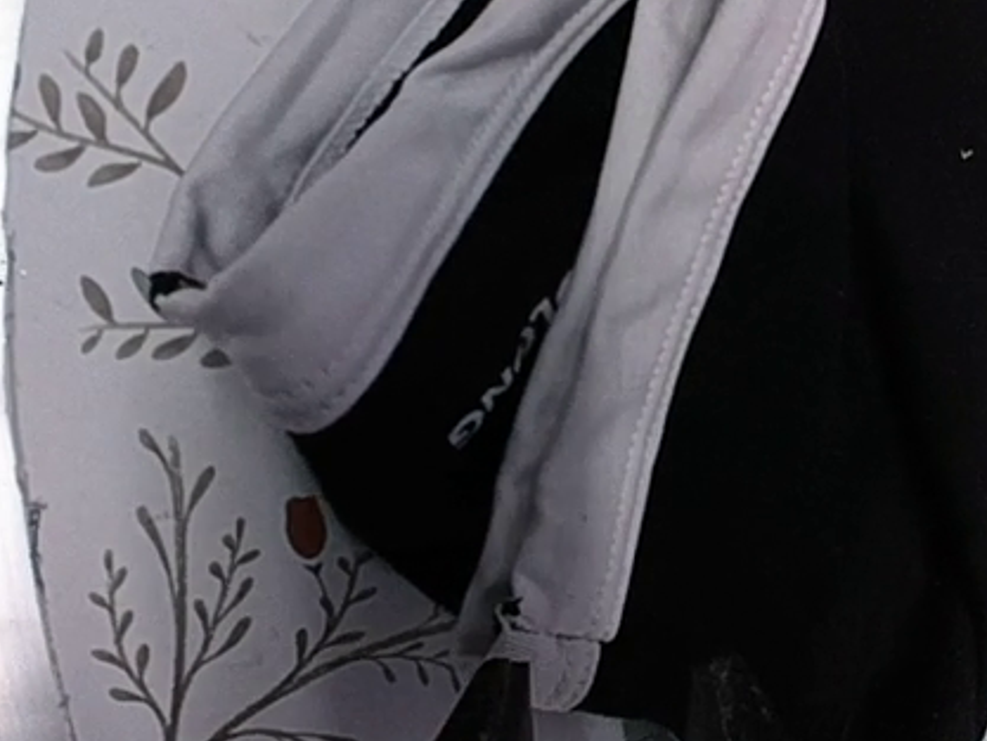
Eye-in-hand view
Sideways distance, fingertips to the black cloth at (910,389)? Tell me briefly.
From here, 2.2 inches right.
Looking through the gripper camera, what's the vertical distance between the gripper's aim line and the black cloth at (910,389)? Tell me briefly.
About 0.4 inches up.
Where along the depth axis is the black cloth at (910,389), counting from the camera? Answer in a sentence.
The depth is 5.5 inches.
